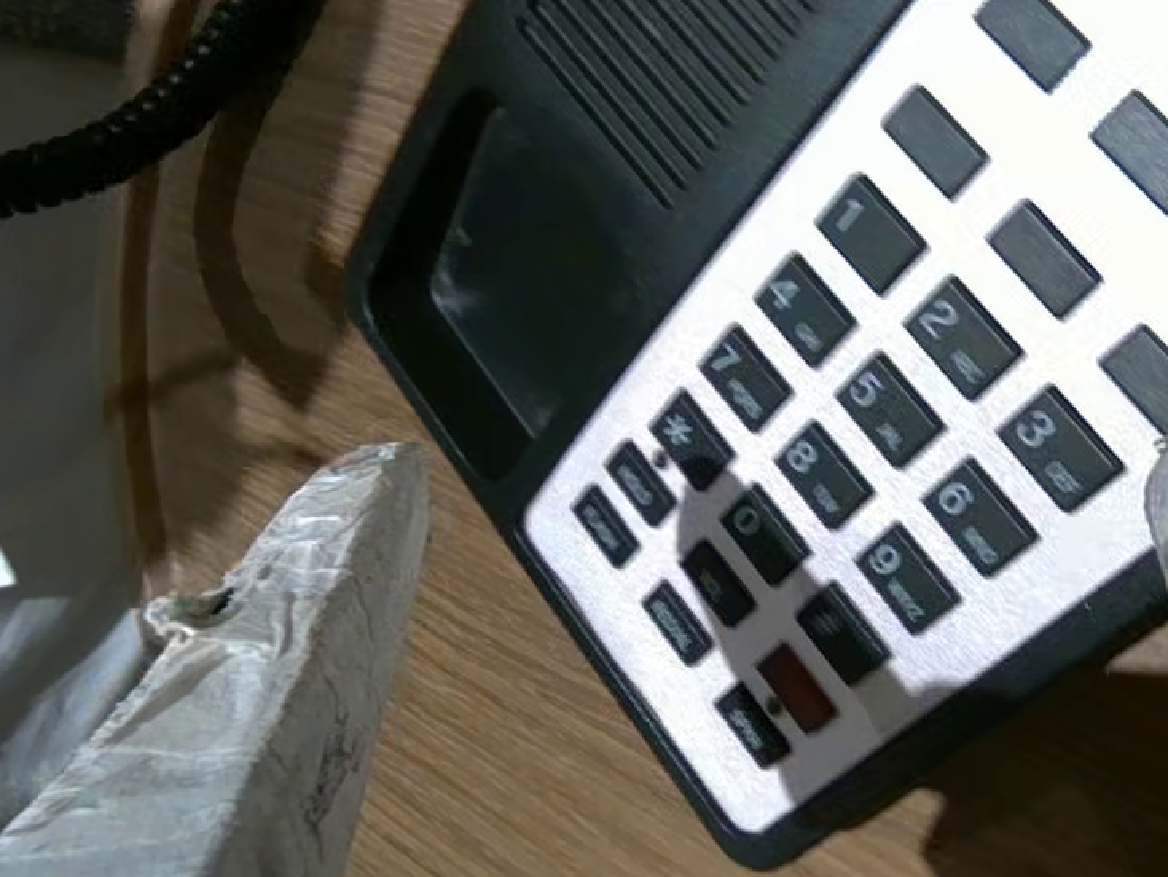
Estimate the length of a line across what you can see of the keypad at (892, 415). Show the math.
True size ≈ 1.4 cm
Endpoints: (857, 372), (920, 449)
Size in pixels = √((920 − 857)² + (449 − 372)²) = 99 px
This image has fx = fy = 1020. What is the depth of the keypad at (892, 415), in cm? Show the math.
Distance = focal length × true size ÷ size in pixels = 1020 × 1.4 ÷ 99 = 14.4 cm
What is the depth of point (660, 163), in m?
0.159
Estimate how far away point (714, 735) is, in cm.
18.1
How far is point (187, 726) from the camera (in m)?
0.076
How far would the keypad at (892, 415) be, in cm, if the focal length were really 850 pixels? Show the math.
Distance = focal length × true size ÷ size in pixels = 850 × 1.4 ÷ 99 = 12.0 cm
